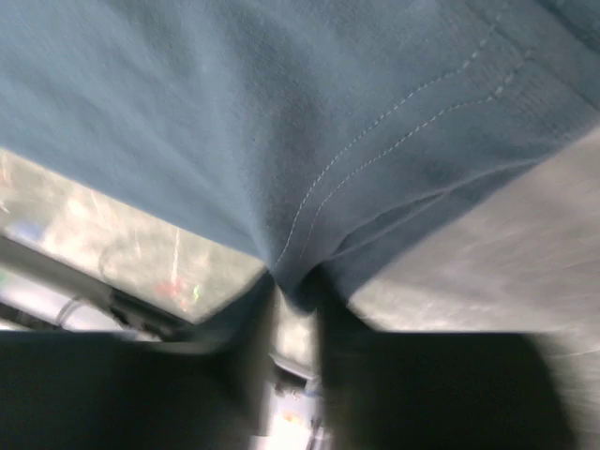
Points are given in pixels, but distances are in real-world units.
Going straight from the spot at <512, 262> to the spot at <340, 152> covers 0.064 metres.
As for the spot at <340, 152> and the spot at <459, 307>, the farther away is the spot at <459, 307>.
The depth of the spot at <338, 154> is 0.096 metres.
The spot at <408, 302> is at a depth of 0.156 metres.
In the real scene, the spot at <338, 154> and the spot at <408, 302> are separated by 0.086 metres, point to point.
